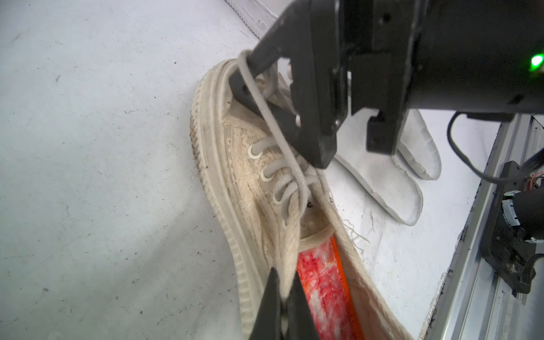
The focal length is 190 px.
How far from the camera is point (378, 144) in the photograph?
0.314 feet

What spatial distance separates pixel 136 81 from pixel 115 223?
0.397 feet

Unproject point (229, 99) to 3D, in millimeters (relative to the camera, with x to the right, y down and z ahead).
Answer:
(-34, -45, 130)

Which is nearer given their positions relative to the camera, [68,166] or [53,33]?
[68,166]

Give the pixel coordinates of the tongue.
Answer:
(315, 240)

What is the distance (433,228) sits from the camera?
0.235 meters

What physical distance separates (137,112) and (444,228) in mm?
362

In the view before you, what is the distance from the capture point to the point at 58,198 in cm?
13.5

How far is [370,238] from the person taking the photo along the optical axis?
0.667ft

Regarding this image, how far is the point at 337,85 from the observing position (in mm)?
80

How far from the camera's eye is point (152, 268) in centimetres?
14.0

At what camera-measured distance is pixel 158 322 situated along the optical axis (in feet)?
0.433

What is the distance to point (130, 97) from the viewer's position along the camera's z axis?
0.171 metres

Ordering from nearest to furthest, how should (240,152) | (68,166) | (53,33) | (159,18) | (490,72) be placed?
(490,72), (240,152), (68,166), (53,33), (159,18)

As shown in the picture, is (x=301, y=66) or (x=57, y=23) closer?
(x=301, y=66)

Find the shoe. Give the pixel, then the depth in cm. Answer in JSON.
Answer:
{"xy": [241, 153], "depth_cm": 11.9}

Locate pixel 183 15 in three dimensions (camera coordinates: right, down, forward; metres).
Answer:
(-0.109, -0.165, 0.217)

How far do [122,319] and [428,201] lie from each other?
327mm

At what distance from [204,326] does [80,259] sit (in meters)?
0.095
